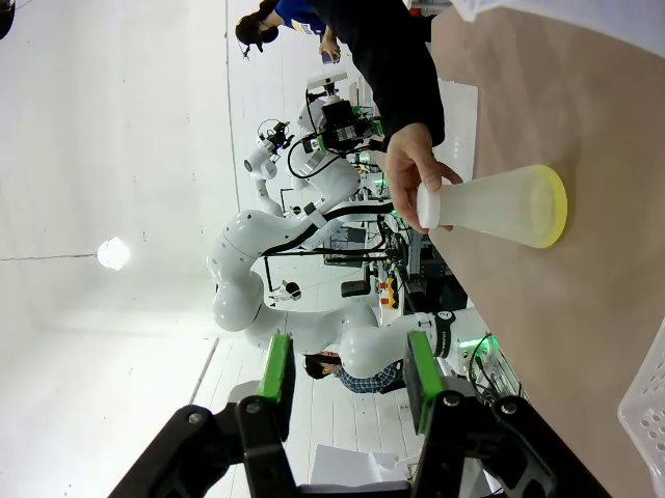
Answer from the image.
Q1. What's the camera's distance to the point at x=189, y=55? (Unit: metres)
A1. 3.471 metres

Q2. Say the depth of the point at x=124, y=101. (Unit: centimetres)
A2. 356.4 centimetres

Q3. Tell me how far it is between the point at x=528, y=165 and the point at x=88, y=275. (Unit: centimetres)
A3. 510.5 centimetres

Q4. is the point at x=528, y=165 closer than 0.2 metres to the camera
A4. No

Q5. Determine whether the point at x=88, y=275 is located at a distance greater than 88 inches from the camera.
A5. Yes

